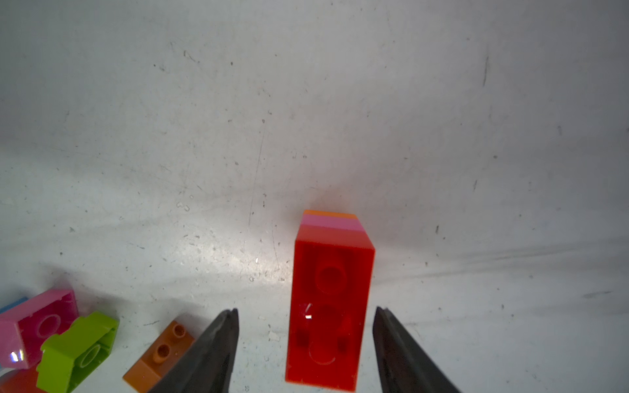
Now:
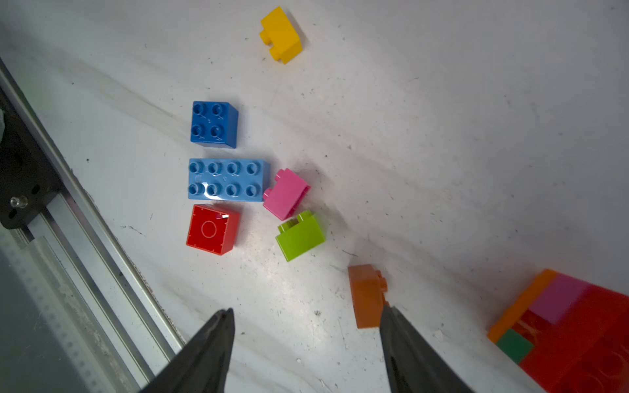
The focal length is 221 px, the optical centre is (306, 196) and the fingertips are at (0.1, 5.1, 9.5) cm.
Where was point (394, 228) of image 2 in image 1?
[167, 273]
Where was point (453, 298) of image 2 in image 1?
[261, 296]
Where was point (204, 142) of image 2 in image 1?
out of view
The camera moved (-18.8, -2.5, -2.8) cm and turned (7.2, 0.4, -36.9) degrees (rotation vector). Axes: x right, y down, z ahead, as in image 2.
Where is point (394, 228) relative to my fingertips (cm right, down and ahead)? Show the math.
Match in image 1: (167, 273)
Lens distortion: small
Without the rotation = (167, 273) rotated by (-7.2, -0.4, 36.9) degrees = (134, 199)
Parallax in x = 134 - 394 = -260 px
Pixels from centre = 134 - 306 = -172 px
Depth = (focal length × move right - pixels from centre × move ahead) / parallax = (221 × (-18.8) - (-172) × (-2.8)) / (-260) = (-4154.8 - 481.6) / (-260) = -4636.4 / (-260) = 17.8 cm
Right of the camera ≈ 7.1 cm
Down from the camera ≈ 2.4 cm
From the fingertips = (right, down, depth) - fingertips = (7.1, 2.4, 17.8) - (0.1, 5.1, 9.5) = (7.0, -2.7, 8.3) cm
Between the fingers? no
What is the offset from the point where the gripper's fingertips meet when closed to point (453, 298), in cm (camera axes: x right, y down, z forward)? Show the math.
Match in image 1: (261, 296)
Lens distortion: small
Without the rotation = (261, 296) rotated by (-7.2, -0.4, 36.9) degrees = (194, 278)
Parallax in x = 194 - 453 = -259 px
Pixels from centre = 194 - 306 = -112 px
Depth = (focal length × move right - pixels from centre × move ahead) / parallax = (221 × (-18.8) - (-112) × (-2.8)) / (-259) = (-4154.8 - 313.6) / (-259) = -4468.4 / (-259) = 17.3 cm
Right of the camera ≈ 11.6 cm
Down from the camera ≈ 7.4 cm
From the fingertips = (right, down, depth) - fingertips = (11.6, 7.4, 17.3) - (0.1, 5.1, 9.5) = (11.5, 2.3, 7.8) cm
Between the fingers? no
